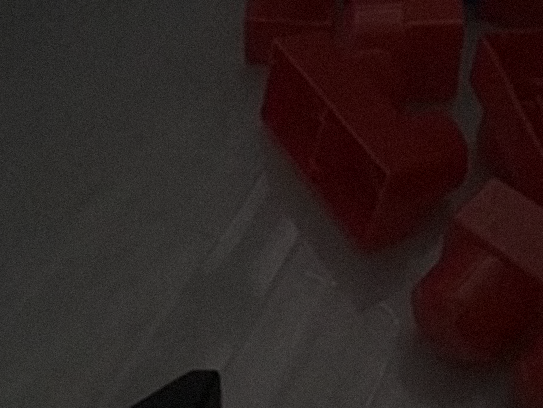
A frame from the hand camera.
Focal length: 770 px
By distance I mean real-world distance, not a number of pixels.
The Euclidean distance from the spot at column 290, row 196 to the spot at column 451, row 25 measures 0.074 m.
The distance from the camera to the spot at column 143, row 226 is 0.232 m.
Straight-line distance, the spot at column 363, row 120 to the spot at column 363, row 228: 0.032 m.
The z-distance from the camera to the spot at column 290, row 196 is 0.241 m.
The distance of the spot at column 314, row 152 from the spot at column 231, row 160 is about 0.033 m.
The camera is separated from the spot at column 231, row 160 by 0.251 m.
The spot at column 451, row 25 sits 0.246 m from the camera.
